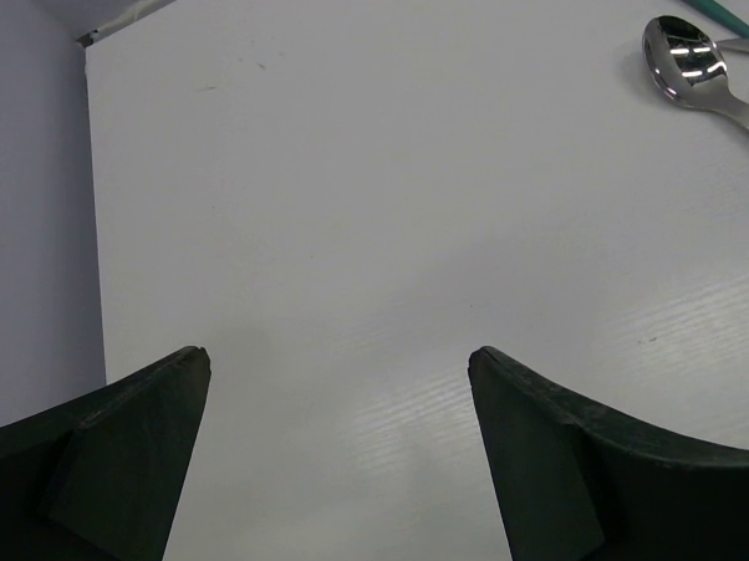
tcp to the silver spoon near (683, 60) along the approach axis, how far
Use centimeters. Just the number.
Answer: 20.9
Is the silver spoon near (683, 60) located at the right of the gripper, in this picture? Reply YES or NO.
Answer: YES
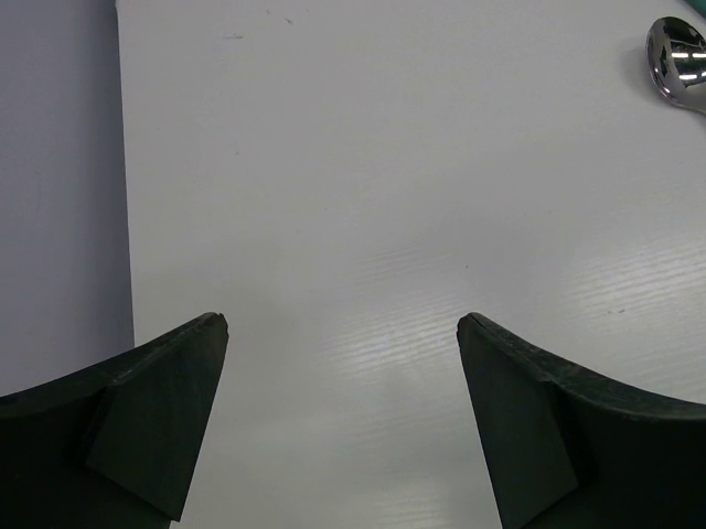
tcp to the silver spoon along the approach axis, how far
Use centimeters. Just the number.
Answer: 21.0
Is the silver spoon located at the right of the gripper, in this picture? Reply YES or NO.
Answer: YES
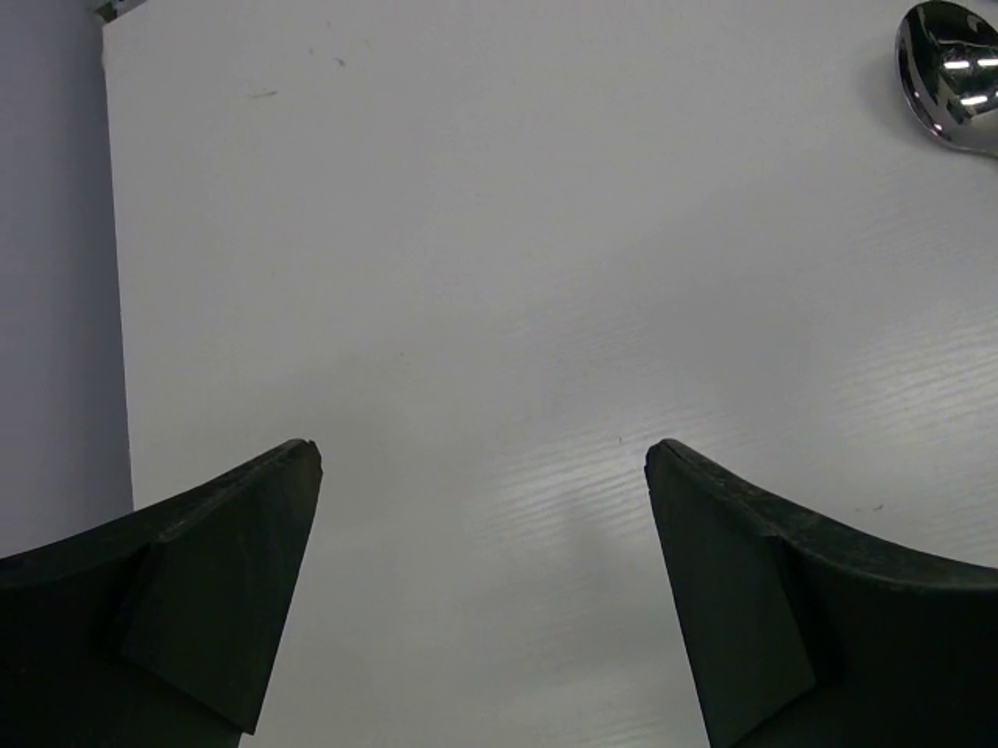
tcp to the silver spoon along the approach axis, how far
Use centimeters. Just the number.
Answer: 16.5
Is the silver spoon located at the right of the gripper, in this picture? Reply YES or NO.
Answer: YES
